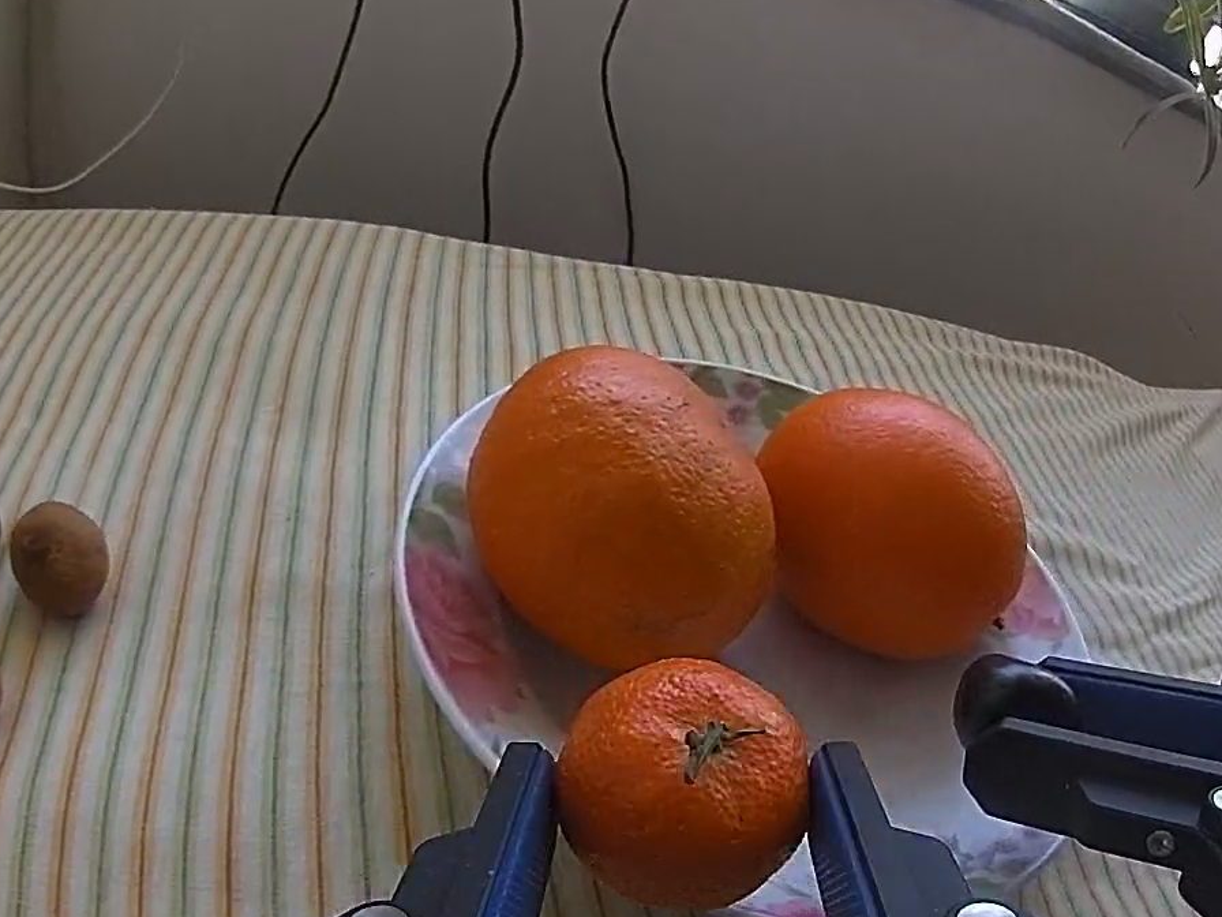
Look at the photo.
Operator: Straight-line distance, the white flowered ceramic plate near column 433, row 583 to the small orange mandarin near column 683, row 782? A rough figure will do.
Robot: About 9 cm, straight-line.
Operator: Give your best guess for how wide the small orange mandarin near column 683, row 782 is. A rough figure will do.
Robot: Around 3 cm, I'd say.
Operator: ok so the white flowered ceramic plate near column 433, row 583 and the small orange mandarin near column 683, row 782, which one is further away from the camera in this shot
Robot: The white flowered ceramic plate is the more distant one.
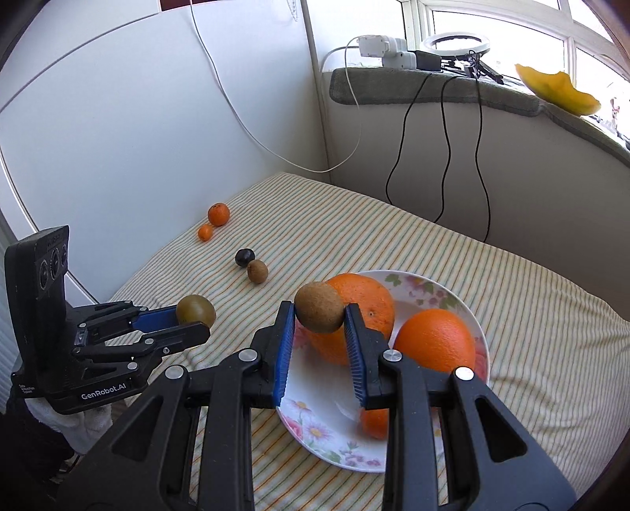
Operator: Straight-line distance, the plate near column 322, row 432 to the power strip near column 388, row 48? A rough figure will do.
Robot: About 55 cm, straight-line.
Operator: ok so the brown kiwi near column 318, row 301 and the plate near column 322, row 432, which one is further away from the camera in this shot
Robot: The plate is the more distant one.
